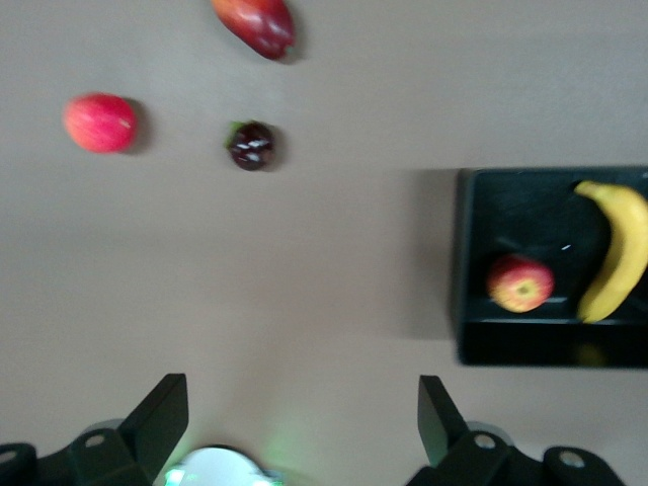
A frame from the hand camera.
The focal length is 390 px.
Need the closer of the surface at (x=275, y=416) and the surface at (x=420, y=29) to the camera.
the surface at (x=420, y=29)
Does the surface at (x=477, y=92) or the surface at (x=619, y=400) sit farther from the camera?
the surface at (x=619, y=400)
Give me the depth of the surface at (x=50, y=379).
around 0.670m
Need depth of the surface at (x=633, y=242) from the camera.
around 0.483m
Quick sanity check: the surface at (x=150, y=209) more than 0.9m out from the camera?
no
If you measured straight from the surface at (x=477, y=92) to the surface at (x=633, y=242) with a ruler, what would you get?
around 0.269m
